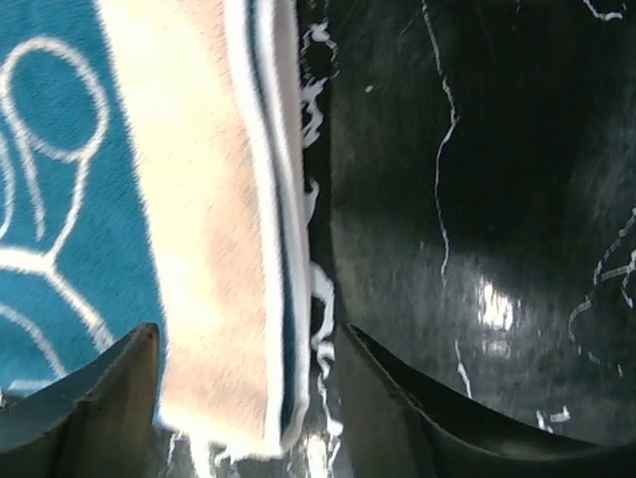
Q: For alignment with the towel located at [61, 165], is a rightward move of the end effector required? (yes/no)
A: No
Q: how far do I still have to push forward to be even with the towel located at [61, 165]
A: Around 80 millimeters
